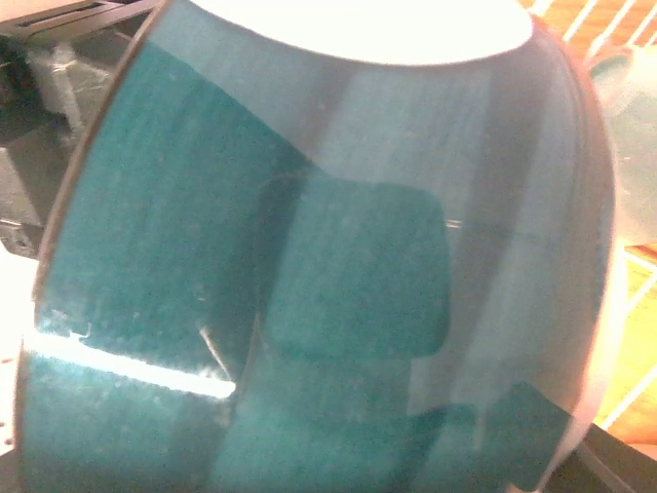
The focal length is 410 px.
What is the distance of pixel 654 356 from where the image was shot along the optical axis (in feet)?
0.791

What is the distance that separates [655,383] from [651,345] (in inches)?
0.89

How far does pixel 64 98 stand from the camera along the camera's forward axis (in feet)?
0.328

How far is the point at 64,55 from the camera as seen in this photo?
0.318ft

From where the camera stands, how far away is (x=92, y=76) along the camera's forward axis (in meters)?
0.099

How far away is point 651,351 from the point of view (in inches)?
9.55

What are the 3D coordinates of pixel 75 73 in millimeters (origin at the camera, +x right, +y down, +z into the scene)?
(-62, -42, 99)

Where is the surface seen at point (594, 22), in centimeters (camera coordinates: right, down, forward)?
(21.6, -17.8, 32.1)

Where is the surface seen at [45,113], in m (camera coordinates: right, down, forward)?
(-0.074, -0.034, 0.105)

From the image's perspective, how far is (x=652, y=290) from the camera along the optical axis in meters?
0.251

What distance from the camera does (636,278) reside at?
25.7cm

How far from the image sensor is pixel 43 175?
0.115 metres

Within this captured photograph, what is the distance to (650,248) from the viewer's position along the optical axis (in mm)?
257
